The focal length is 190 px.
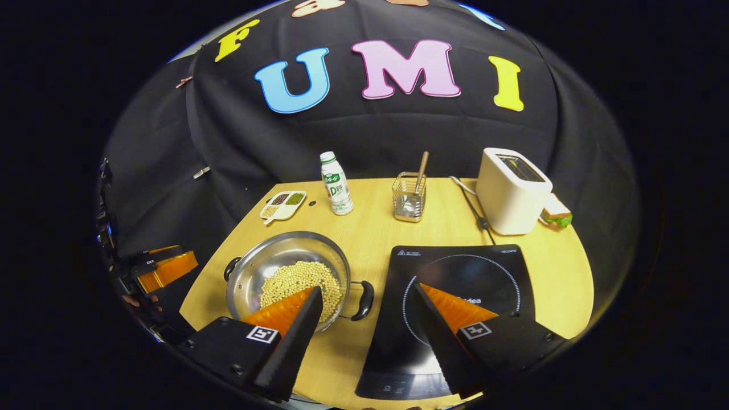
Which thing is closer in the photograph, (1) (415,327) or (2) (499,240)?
(1) (415,327)

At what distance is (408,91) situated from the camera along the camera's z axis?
527 millimetres

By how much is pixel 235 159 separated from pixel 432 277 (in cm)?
89.7

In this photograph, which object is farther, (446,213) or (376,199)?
(376,199)

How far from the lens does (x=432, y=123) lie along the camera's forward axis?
1.982 ft

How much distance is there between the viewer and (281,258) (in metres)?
0.374

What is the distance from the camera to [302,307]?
4.03 inches

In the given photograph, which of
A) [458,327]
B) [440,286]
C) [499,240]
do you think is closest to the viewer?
[458,327]

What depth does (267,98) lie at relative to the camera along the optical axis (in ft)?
1.759

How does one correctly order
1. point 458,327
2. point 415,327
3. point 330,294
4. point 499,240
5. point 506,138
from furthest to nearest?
point 506,138, point 499,240, point 330,294, point 415,327, point 458,327

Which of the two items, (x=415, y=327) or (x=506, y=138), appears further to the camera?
(x=506, y=138)

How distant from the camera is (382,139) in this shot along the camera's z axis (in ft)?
2.256

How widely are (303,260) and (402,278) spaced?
21.9 cm

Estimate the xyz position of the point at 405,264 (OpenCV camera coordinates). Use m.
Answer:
(0.071, 0.110, 0.306)

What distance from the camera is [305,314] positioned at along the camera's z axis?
0.096 metres

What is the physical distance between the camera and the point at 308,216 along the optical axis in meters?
0.557

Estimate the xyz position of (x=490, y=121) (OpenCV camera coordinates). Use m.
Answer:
(0.513, -0.412, 0.537)

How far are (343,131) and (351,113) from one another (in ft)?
0.310

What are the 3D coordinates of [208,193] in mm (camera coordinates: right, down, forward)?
(-798, -94, 678)

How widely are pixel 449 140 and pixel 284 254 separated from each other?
28.77 inches

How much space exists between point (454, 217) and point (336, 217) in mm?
331

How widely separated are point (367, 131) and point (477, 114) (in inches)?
18.33

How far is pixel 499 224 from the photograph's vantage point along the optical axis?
1.148 feet
